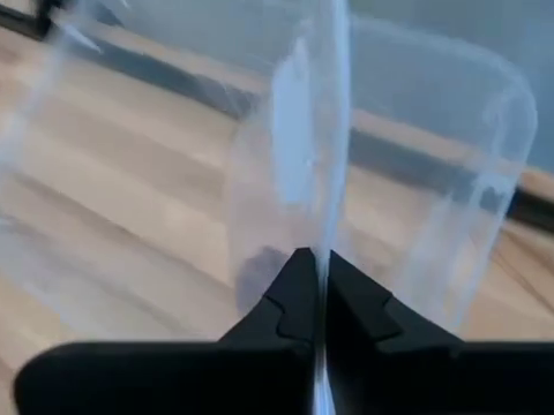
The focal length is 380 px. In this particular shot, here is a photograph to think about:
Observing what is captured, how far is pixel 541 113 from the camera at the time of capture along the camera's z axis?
303 millimetres

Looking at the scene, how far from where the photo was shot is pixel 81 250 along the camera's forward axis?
368mm

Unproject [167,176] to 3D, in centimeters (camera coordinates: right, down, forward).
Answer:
(-10.5, -3.0, 36.6)

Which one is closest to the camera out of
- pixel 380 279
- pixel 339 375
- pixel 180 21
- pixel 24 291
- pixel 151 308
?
pixel 339 375

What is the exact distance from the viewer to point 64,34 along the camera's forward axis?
1.462ft

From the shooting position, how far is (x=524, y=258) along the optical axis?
0.899ft

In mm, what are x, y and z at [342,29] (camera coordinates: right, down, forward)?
(63, -173, 362)

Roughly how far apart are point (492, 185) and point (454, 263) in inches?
2.80

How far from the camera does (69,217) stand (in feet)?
1.250

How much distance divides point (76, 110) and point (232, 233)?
235 millimetres

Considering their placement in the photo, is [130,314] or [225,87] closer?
[130,314]

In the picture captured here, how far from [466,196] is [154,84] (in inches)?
12.67

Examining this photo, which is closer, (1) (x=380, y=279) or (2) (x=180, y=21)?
(1) (x=380, y=279)

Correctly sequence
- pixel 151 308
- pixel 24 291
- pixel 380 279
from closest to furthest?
1. pixel 380 279
2. pixel 151 308
3. pixel 24 291

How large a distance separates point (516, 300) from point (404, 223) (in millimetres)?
96

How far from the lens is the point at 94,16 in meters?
0.441

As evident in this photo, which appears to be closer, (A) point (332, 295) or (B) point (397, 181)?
(A) point (332, 295)

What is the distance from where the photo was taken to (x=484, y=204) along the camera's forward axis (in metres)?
0.293

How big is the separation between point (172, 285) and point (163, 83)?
0.209 meters

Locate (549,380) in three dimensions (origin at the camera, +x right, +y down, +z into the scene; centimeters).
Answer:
(2.6, 1.6, 3.5)

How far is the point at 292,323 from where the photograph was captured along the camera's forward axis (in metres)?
0.064

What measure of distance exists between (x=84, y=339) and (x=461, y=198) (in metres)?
0.351

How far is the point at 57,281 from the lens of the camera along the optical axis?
0.366m
